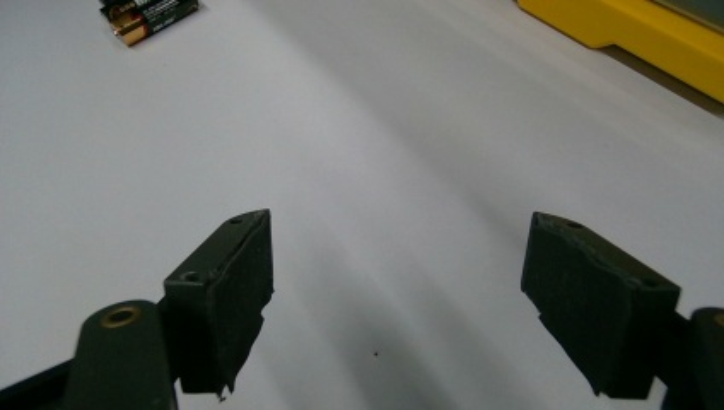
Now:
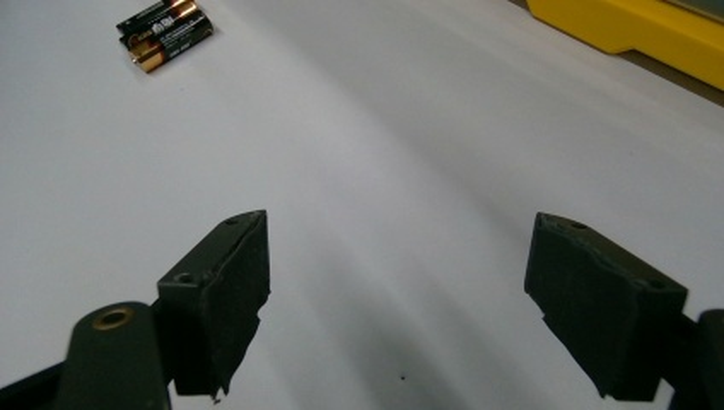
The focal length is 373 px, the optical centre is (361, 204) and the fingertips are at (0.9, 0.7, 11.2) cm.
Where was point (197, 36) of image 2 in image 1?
[181, 11]
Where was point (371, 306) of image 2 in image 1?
[364, 304]
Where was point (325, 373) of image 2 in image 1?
[315, 369]
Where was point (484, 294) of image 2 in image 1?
[478, 293]
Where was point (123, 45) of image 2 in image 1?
[104, 16]
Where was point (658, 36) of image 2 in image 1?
[638, 33]
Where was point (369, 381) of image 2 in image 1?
[360, 379]
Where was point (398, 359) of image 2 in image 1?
[389, 358]
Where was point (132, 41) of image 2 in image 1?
[113, 13]
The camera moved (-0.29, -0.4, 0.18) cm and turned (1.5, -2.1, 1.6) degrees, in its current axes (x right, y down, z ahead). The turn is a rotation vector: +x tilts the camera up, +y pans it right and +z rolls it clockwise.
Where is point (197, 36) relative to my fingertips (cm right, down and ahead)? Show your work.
Same point in image 1: (181, 11)
Lens distortion: small
Without the rotation = (181, 11) rotated by (-1.5, 2.1, -1.6) degrees = (195, 31)
Shift in y = 31 − 36 = -5 px, too small to triangulate
Depth ≈ 22.6 cm
Right of the camera ≈ -10.1 cm
Down from the camera ≈ -10.3 cm
From the fingertips = (right, down, depth) − fingertips = (-10.1, -10.3, 22.6) − (0.9, 0.7, 11.2) = (-11.0, -11.0, 11.4) cm
Is that point where the fingertips would close? no
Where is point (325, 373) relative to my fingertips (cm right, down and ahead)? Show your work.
Same point in image 1: (315, 369)
Lens distortion: small
Without the rotation = (315, 369) rotated by (-1.5, 2.1, -1.6) degrees = (333, 381)
Shift in x = 333 − 325 = 8 px, too small to triangulate
Depth ≈ 12.3 cm
Right of the camera = (x − centre x) × depth ÷ focal length = (325 − 361) × 12.3 ÷ 373 = -1.2 cm
Down from the camera = (y − centre y) × depth ÷ focal length = (373 − 204) × 12.3 ÷ 373 = 5.6 cm
From the fingertips = (right, down, depth) − fingertips = (-1.2, 5.6, 12.3) − (0.9, 0.7, 11.2) = (-2.1, 4.9, 1.1) cm
Is that point where the fingertips would close? no
